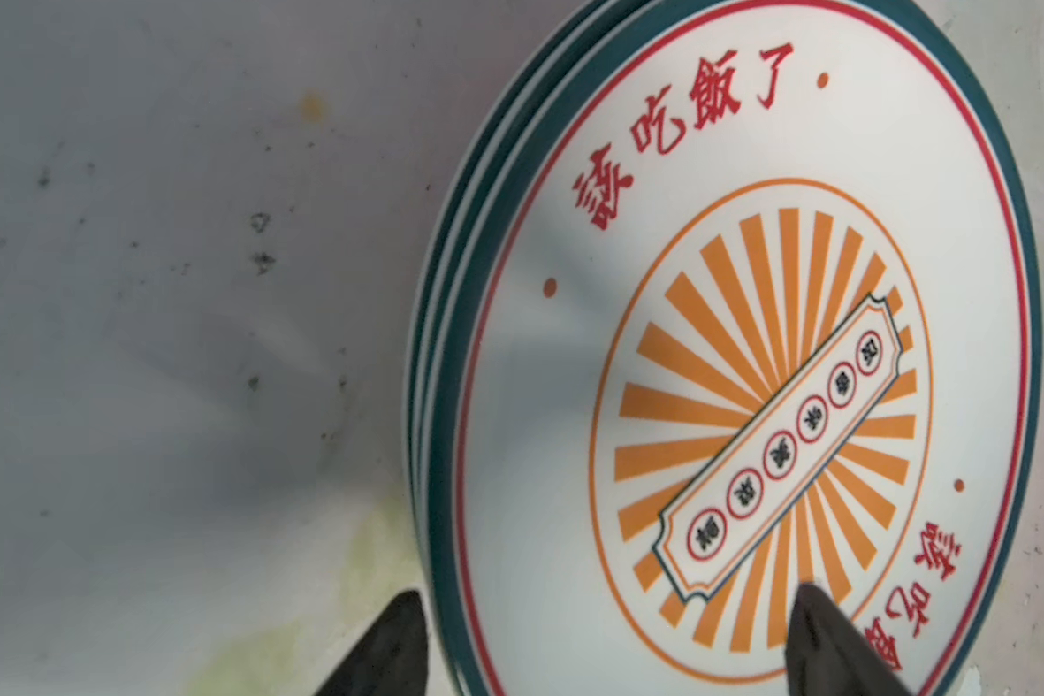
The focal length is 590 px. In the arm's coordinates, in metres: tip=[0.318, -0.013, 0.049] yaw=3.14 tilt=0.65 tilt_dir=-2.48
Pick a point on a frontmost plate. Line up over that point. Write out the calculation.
Frontmost plate: pixel (735, 392)
Spot straight below the gripper: (552, 565)
Gap right in the image ≈ 0.052 m
Gap up in the image ≈ 0.020 m
Image right, in the arm's axes = (cos(yaw), sin(yaw)) = (cos(3.14), sin(3.14)) = (-1.000, 0.002)
Image up, in the arm's axes = (-sin(yaw), cos(yaw)) = (-0.002, -1.000)
Move = gap right × image right + gap up × image up = 0.052 × (-1.000, 0.002) + 0.020 × (-0.002, -1.000) = (-0.052, -0.020) m
Target = tip + move = (0.318, -0.013) + (-0.052, -0.020) = (0.266, -0.033) m
Distance to move = √((-0.052)² + (-0.020)²) = 0.056 m
Lined up to begin with (within 0.02 m)? 0.056 ≥ 0.02, so no
